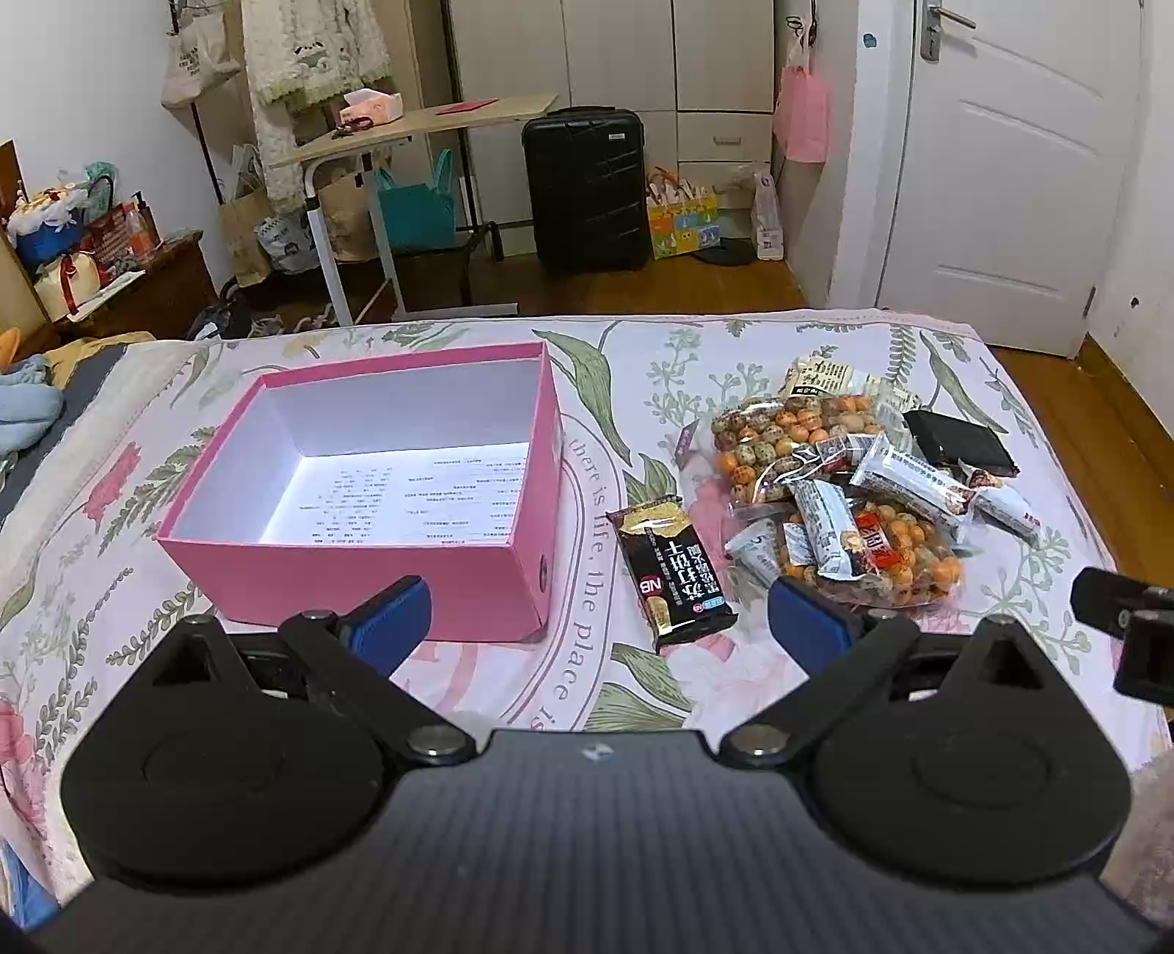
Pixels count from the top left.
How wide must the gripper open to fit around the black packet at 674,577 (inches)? 2.2
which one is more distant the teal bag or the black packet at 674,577 teal bag
